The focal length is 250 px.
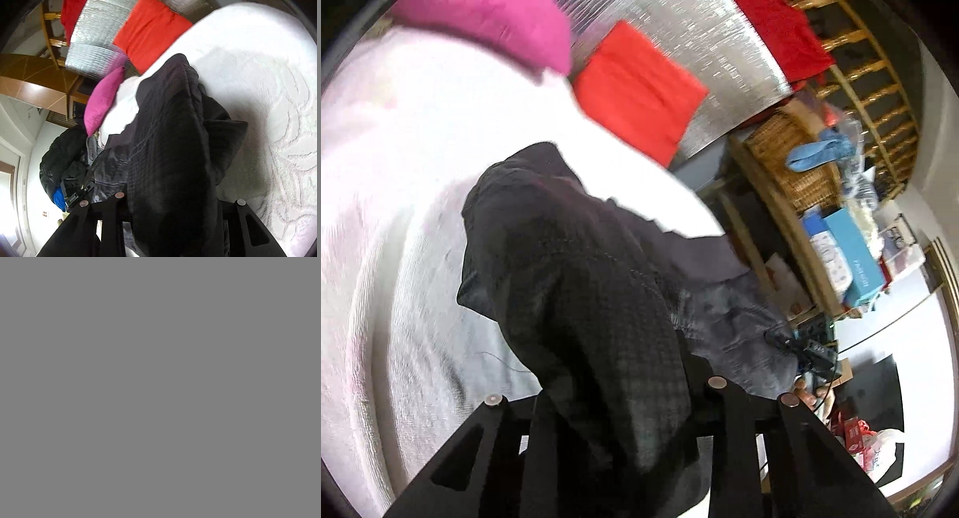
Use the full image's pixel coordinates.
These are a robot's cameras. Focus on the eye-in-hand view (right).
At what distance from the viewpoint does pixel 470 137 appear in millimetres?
210

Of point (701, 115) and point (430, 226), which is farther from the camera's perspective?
point (701, 115)

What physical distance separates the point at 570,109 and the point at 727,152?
86.8 centimetres

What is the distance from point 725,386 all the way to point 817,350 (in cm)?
35.9

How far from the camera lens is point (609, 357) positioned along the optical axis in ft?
0.21

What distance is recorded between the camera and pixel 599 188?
0.35m

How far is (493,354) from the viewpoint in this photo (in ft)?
0.46

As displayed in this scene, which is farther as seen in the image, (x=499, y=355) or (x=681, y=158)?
(x=681, y=158)

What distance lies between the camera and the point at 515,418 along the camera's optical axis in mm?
64

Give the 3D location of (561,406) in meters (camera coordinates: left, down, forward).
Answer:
(0.023, 0.040, 0.063)

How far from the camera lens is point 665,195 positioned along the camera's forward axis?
535 millimetres

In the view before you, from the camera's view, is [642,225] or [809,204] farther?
[809,204]

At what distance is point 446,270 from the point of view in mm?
138

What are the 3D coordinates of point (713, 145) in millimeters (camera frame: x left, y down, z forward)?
(-331, -567, 948)

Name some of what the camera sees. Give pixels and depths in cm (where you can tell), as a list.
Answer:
- wicker basket (774, 147): 66.0 cm
- white bedspread (401, 199)
- large dark checked garment (576, 259)

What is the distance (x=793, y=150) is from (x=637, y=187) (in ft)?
1.70

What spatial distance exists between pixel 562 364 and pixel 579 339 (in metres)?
0.01

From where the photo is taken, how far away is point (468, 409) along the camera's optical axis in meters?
0.11
